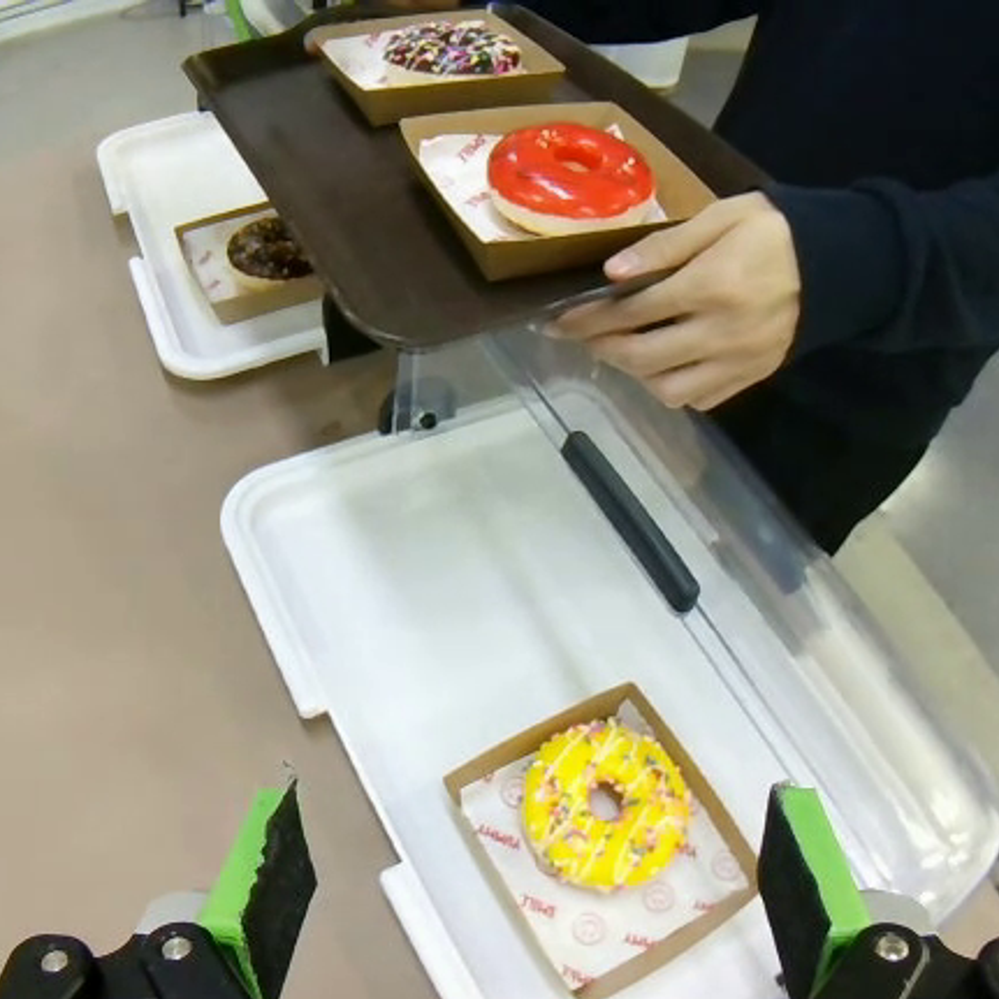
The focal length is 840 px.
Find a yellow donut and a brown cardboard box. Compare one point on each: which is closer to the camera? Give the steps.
Yellow donut: at (592, 851), depth ≈ 42.6 cm
Brown cardboard box: at (555, 253), depth ≈ 38.4 cm
Comparison: 38.4 < 42.6
Closer: brown cardboard box
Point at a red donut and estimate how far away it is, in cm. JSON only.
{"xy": [559, 179], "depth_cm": 38.7}
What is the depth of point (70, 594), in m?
0.502
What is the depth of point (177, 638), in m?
0.497
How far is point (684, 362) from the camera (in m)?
0.376
